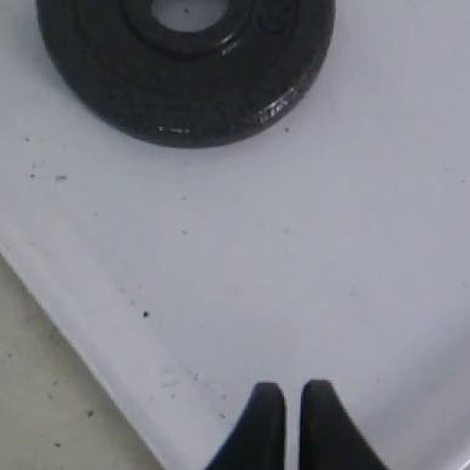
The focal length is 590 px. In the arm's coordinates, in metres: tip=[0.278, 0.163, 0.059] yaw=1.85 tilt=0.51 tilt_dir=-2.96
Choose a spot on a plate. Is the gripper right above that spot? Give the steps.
Plate: at (186, 67)
Where the gripper would land: (281, 394)
Offset right in the picture ≈ -0.033 m
Offset up in the picture ≈ 0.100 m
Picture right, in the arm's axes = (cos(yaw), sin(yaw)) = (cos(1.85), sin(1.85)) = (-0.276, 0.961)
Picture up, in the arm's axes = (-sin(yaw), cos(yaw)) = (-0.961, -0.276)
Move = offset right × picture right + offset up × picture up = -0.033 × (-0.276, 0.961) + 0.100 × (-0.961, -0.276) = (-0.087, -0.059) m
Target = tip + move = (0.278, 0.163) + (-0.087, -0.059) = (0.191, 0.104) m
Distance to move = √((-0.087)² + (-0.059)²) = 0.105 m
Lined up (within 0.02 m)? 0.105 ≥ 0.02, so no
